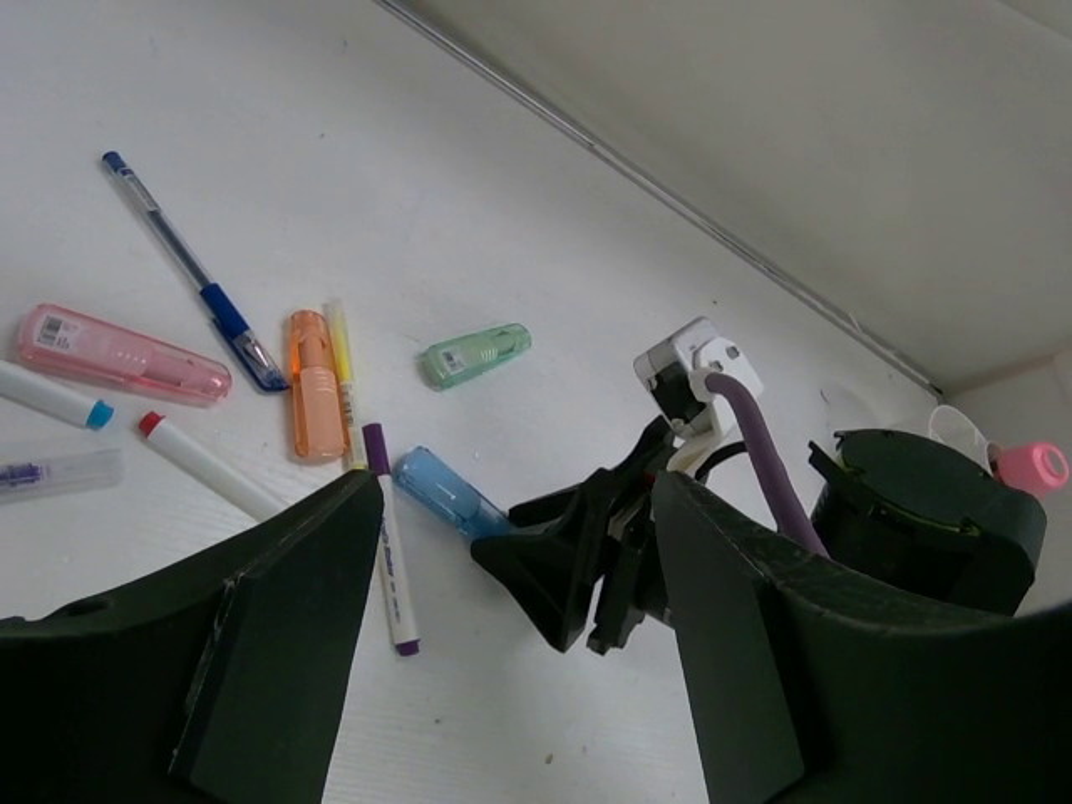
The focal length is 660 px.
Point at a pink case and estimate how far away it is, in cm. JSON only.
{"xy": [61, 342], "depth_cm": 27.9}
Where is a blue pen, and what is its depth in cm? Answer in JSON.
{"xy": [228, 319], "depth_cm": 33.2}
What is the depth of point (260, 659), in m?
0.09
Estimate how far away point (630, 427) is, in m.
0.49
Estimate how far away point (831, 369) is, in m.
0.71
